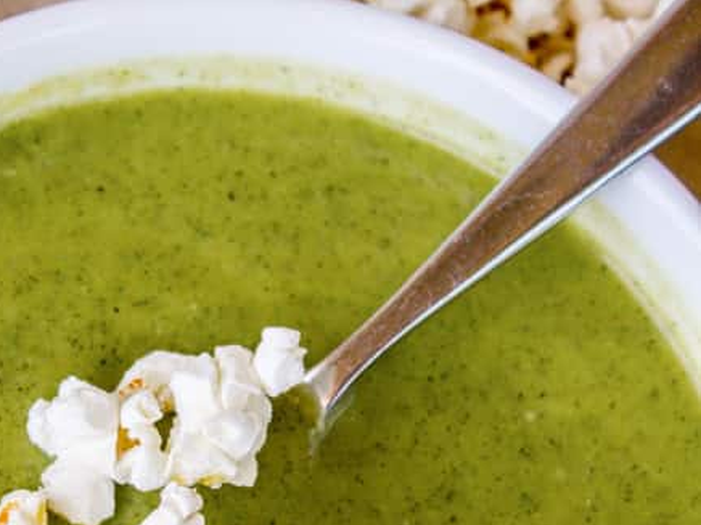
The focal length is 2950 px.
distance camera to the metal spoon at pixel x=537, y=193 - 0.358 meters
